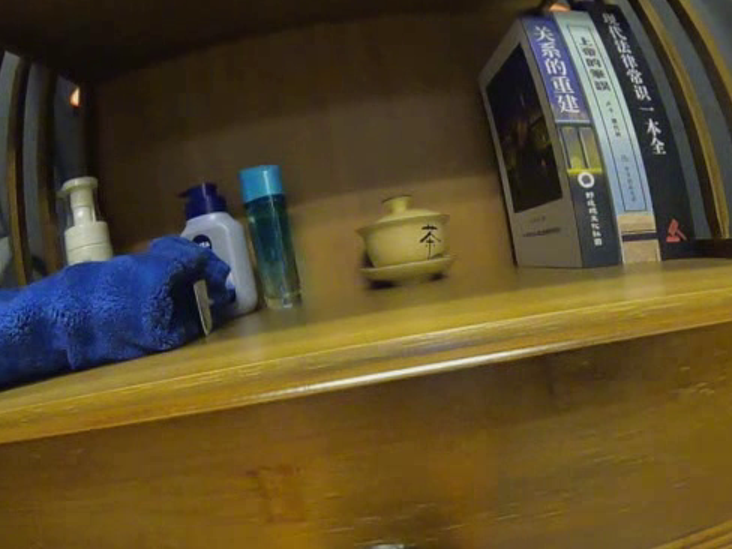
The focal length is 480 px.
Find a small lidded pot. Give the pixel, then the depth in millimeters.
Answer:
[405,236], 415 millimeters

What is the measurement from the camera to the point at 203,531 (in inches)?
5.00

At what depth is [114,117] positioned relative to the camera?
0.521m

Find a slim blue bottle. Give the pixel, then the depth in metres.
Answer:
(269, 233), 0.430 metres

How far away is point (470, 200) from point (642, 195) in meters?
0.207

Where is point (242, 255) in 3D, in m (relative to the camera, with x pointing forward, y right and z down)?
(0.432, -0.112, -0.023)

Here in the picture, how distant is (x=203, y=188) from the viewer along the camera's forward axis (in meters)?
0.444

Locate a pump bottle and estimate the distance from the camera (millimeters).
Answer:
(83,222), 429 millimeters

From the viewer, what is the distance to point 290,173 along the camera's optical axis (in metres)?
0.508

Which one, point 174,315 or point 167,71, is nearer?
point 174,315

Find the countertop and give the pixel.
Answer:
(468, 318)

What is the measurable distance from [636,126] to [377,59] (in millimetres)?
311

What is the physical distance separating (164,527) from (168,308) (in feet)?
0.449

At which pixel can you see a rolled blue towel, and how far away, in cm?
[80,318], 21.6 cm

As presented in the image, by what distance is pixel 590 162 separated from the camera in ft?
1.039

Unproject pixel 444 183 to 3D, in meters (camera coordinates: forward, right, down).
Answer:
(0.500, 0.081, -0.112)

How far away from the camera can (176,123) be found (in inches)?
20.34

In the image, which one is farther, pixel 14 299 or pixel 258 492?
pixel 14 299

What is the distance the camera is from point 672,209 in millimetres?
311

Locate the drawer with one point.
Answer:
(408, 473)

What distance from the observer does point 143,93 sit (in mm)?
520

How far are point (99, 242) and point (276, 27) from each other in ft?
1.158

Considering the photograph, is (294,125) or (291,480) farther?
(294,125)
